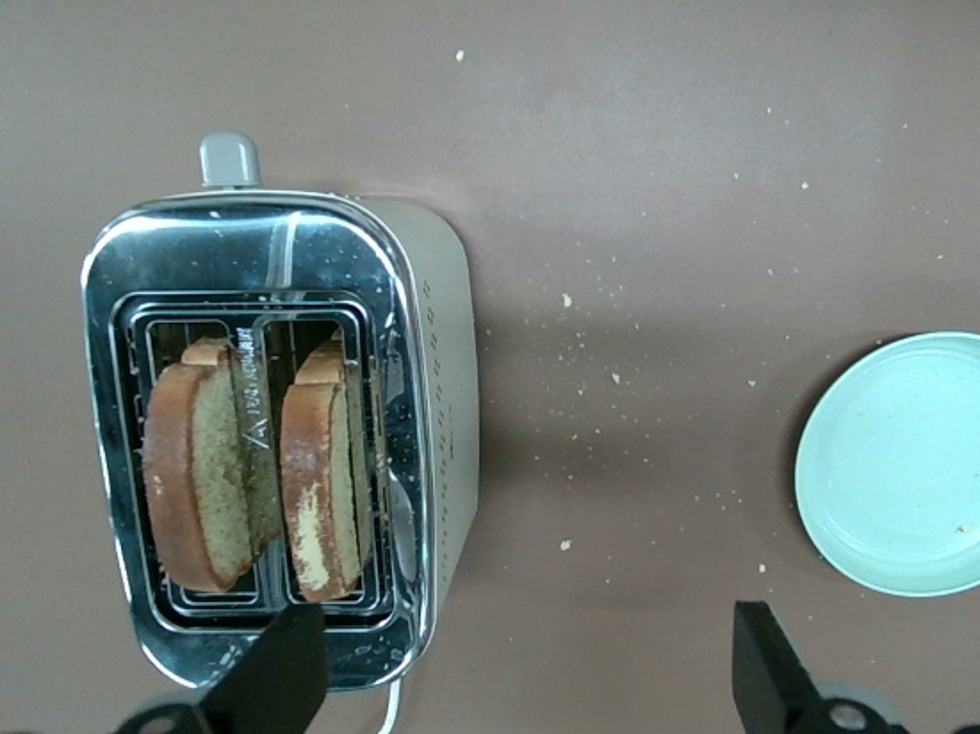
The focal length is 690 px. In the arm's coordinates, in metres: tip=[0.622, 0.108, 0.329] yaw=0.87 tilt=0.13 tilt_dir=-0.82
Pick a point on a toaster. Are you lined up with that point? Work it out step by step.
Toaster: at (271, 271)
Where the gripper would land: (569, 340)
Error right in the picture ≈ -0.123 m
Error up in the picture ≈ 0.070 m
Picture right, in the arm's axes = (cos(yaw), sin(yaw)) = (cos(0.87), sin(0.87)) = (0.645, 0.764)
Picture up, in the arm's axes = (-sin(yaw), cos(yaw)) = (-0.764, 0.645)
Move = error right · picture right + error up · picture up = -0.123 · (0.645, 0.764) + 0.070 · (-0.764, 0.645) = (-0.133, -0.049) m
New position = tip + move = (0.622, 0.108) + (-0.133, -0.049) = (0.489, 0.059) m
Distance to move = √((-0.133)² + (-0.049)²) = 0.142 m
Lined up (within 0.02 m)? 0.142 ≥ 0.02, so no
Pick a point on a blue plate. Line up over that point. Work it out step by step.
Blue plate: at (936, 453)
Where the gripper would land: (569, 340)
Error right in the picture ≈ 0.269 m
Error up in the picture ≈ -0.088 m
Picture right, in the arm's axes = (cos(yaw), sin(yaw)) = (cos(0.87), sin(0.87)) = (0.645, 0.764)
Picture up, in the arm's axes = (-sin(yaw), cos(yaw)) = (-0.764, 0.645)
Move = error right · picture right + error up · picture up = 0.269 · (0.645, 0.764) + (-0.088) · (-0.764, 0.645) = (0.241, 0.149) m
New position = tip + move = (0.622, 0.108) + (0.241, 0.149) = (0.863, 0.257) m
Distance to move = √(0.241² + 0.149²) = 0.283 m
Lined up before moving (within 0.02 m)? 0.283 ≥ 0.02, so no
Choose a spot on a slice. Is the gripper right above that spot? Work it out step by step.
Slice: at (191, 444)
Where the gripper would land: (569, 340)
Error right in the picture ≈ -0.144 m
Error up in the picture ≈ 0.006 m (as if seen from straight overhead; perspective puts the point's pixel below the landing spot)
Picture right, in the arm's axes = (cos(yaw), sin(yaw)) = (cos(0.87), sin(0.87)) = (0.645, 0.764)
Picture up, in the arm's axes = (-sin(yaw), cos(yaw)) = (-0.764, 0.645)
Move = error right · picture right + error up · picture up = -0.144 · (0.645, 0.764) + 0.006 · (-0.764, 0.645) = (-0.097, -0.106) m
New position = tip + move = (0.622, 0.108) + (-0.097, -0.106) = (0.525, 0.002) m
Distance to move = √((-0.097)² + (-0.106)²) = 0.144 m
Lined up (within 0.02 m)? 0.144 ≥ 0.02, so no
